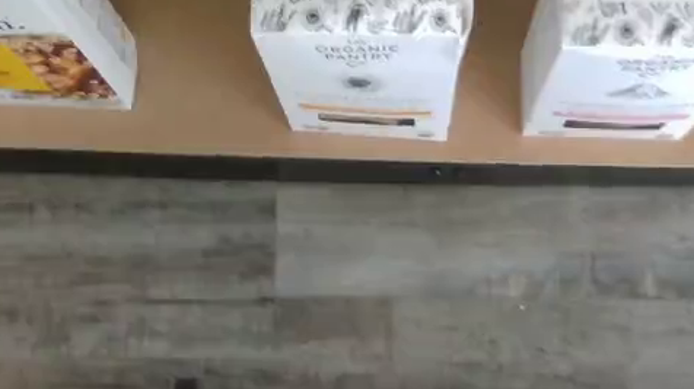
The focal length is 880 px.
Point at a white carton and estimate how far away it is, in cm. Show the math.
Position in the image: (360, 21)
Opposite edges: (254, 40), (467, 40)
Apparent size = 467 − 254 = 213 px
Real size ≈ 12.1 cm
Distance from the camera = focal length × real size / apparent size = 880 × 12.1 / 213 = 50.0 cm
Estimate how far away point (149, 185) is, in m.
0.748
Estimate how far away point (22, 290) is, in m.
0.739
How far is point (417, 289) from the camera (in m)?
0.733
